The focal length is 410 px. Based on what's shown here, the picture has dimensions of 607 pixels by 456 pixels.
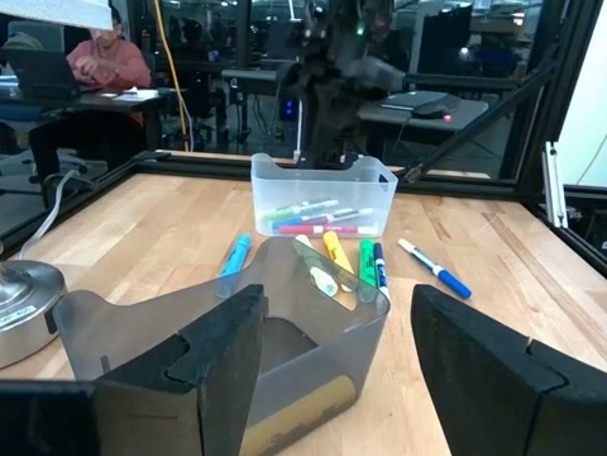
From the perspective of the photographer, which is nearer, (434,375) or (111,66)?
(434,375)

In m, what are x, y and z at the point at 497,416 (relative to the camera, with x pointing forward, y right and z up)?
(0.068, 0.032, -0.031)

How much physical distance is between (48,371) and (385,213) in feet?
1.356

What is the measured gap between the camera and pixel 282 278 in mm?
375

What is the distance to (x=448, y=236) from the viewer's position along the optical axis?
58.0 centimetres

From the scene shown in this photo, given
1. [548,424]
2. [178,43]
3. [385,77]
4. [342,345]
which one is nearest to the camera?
[548,424]

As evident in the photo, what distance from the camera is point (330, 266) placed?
332mm

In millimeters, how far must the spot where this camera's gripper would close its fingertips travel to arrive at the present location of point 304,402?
174

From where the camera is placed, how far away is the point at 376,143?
1079 mm

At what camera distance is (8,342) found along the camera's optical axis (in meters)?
0.305

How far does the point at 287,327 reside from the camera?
37.6cm

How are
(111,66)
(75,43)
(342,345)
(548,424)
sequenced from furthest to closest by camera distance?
(75,43) → (111,66) → (342,345) → (548,424)

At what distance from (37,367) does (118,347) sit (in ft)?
0.270

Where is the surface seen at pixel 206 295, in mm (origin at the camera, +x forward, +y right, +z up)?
(344, -82, -57)

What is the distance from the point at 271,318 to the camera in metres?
0.386

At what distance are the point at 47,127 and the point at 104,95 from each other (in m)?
0.571

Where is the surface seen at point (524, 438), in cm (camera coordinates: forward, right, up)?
(6.2, 3.3, -3.2)

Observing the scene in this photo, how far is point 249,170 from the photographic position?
0.759 meters

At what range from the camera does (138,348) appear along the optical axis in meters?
0.302

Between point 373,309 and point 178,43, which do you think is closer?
point 373,309

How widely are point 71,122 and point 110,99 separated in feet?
2.049

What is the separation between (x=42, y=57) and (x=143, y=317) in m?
2.065

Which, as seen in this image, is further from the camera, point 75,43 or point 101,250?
point 75,43

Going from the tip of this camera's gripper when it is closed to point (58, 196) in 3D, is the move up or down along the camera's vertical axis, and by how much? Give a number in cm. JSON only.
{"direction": "up", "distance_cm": 6.0}

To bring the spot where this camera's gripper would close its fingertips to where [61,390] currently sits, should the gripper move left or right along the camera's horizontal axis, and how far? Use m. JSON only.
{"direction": "left", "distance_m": 0.028}

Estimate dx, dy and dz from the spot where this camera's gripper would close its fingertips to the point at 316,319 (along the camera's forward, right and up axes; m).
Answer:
(0.244, 0.004, -0.059)

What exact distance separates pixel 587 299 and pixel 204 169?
606 mm
